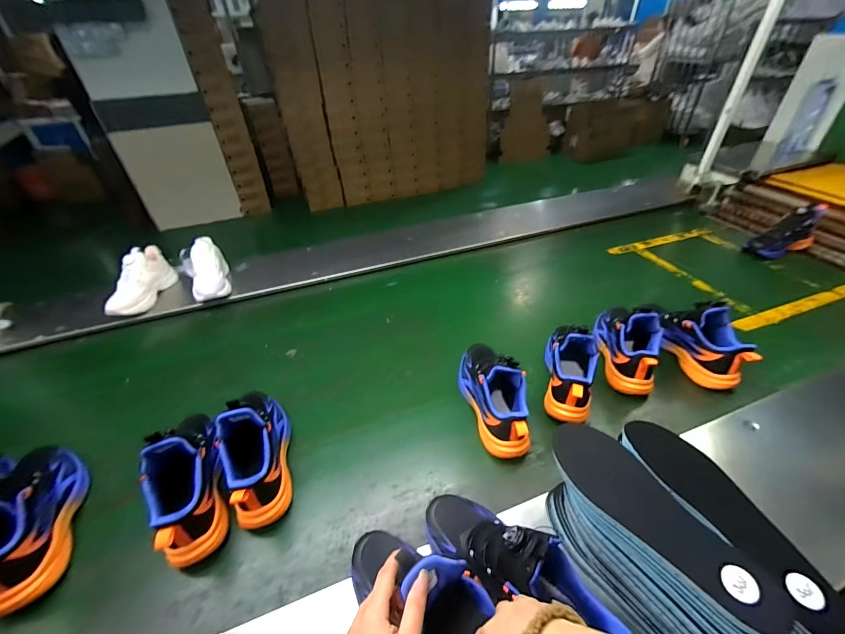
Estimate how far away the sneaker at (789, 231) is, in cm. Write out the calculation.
Edges: (752, 255), (827, 206)
Physical size across the view ~ 27.6 cm
Size in pixels = sqrt((827 - 752)**2 + (255 - 206)**2) = 90 px
Focal length ~ 360 px
Depth = focal length * physical size / size in pixels = 360 * 27.6 / 90 = 110.4 cm
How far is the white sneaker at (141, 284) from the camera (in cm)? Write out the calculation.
Edges: (163, 254), (104, 313)
Physical size across the view ~ 23.5 cm
Size in pixels = sqrt((163 - 104)**2 + (313 - 254)**2) = 83 px
Depth = focal length * physical size / size in pixels = 360 * 23.5 / 83 = 101.9 cm
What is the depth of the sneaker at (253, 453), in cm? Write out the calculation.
Edges: (251, 392), (256, 530)
Physical size across the view ~ 23.5 cm
Size in pixels = sqrt((256 - 251)**2 + (530 - 392)**2) = 138 px
Depth = focal length * physical size / size in pixels = 360 * 23.5 / 138 = 61.3 cm
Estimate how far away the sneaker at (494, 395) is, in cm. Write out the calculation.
Edges: (489, 346), (498, 459)
Physical size across the view ~ 21.5 cm
Size in pixels = sqrt((498 - 489)**2 + (459 - 346)**2) = 113 px
Depth = focal length * physical size / size in pixels = 360 * 21.5 / 113 = 68.5 cm
